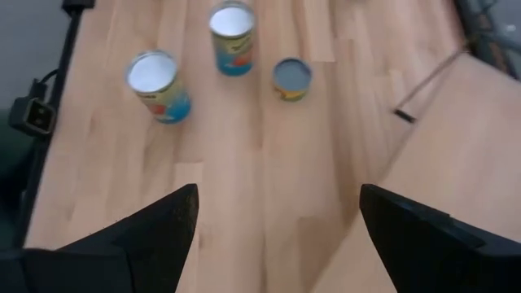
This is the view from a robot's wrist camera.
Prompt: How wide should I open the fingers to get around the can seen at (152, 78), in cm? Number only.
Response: 6.2

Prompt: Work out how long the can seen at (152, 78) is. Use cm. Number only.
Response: 11.1

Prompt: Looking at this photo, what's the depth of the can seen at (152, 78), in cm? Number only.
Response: 34.9

